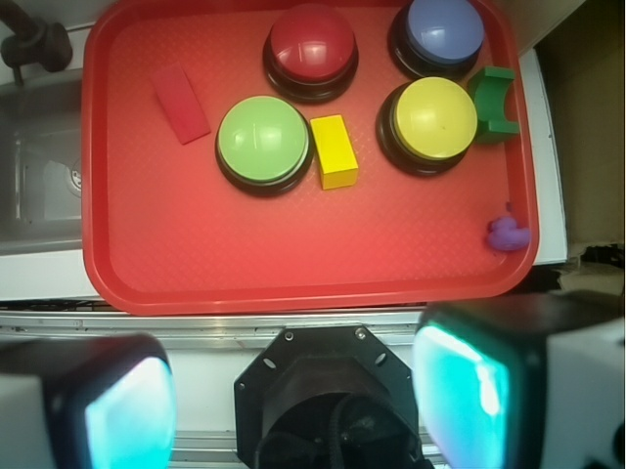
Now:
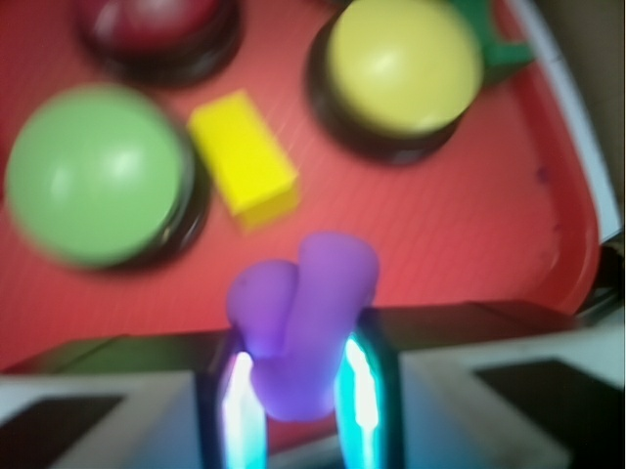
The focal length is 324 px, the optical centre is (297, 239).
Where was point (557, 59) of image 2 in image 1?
[548, 136]
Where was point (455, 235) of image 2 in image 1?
[441, 226]
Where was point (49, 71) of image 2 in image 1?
[236, 72]
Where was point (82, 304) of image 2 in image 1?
[224, 204]
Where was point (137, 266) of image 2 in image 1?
[261, 191]
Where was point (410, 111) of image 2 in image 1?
[428, 147]
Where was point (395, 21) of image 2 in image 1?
[434, 96]
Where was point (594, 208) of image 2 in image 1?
[537, 234]
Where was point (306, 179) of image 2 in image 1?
[362, 170]
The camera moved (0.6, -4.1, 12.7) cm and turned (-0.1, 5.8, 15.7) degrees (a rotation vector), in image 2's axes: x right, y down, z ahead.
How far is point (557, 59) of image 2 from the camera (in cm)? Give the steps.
Match in image 1: (548, 136)
Lens distortion: too large to triangulate
Depth ≈ 19.8 cm
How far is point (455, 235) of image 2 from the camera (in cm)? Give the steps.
Match in image 1: (441, 226)
Lens distortion: small
Corrected for the turn = (441, 226) rotated by (0.1, -5.8, -15.7) degrees = (395, 193)
Disparity in x = 395 - 455 = -60 px
Pixels from centre = 395 - 297 = 98 px
Depth = (focal length * move right - pixels from centre * move ahead) / disparity = (324 * 0.6 - 98 * 12.7) / (-60) = (194.4 - 1244.6) / (-60) = -1050.2 / (-60) = 17.5 cm
